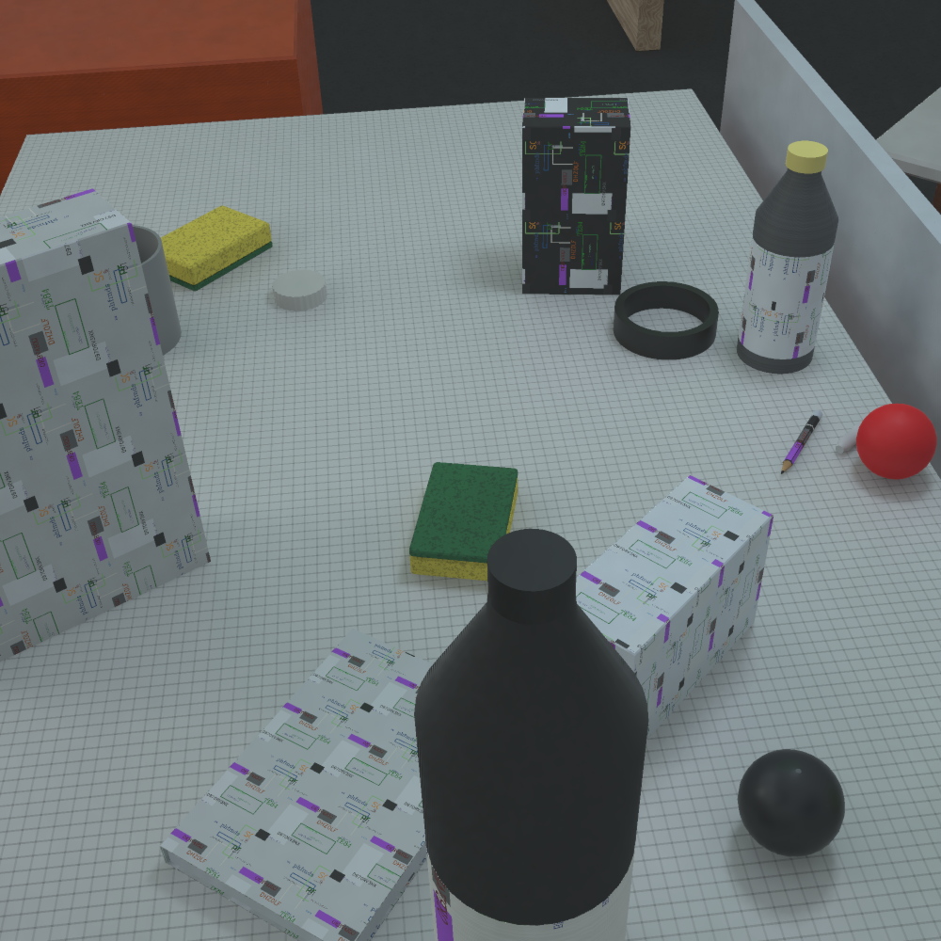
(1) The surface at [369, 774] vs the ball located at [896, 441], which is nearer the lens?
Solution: the surface at [369, 774]
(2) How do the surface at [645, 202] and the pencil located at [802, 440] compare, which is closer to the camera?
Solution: the pencil located at [802, 440]
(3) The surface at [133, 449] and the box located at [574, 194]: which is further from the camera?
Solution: the box located at [574, 194]
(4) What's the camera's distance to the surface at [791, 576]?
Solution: ~819 mm
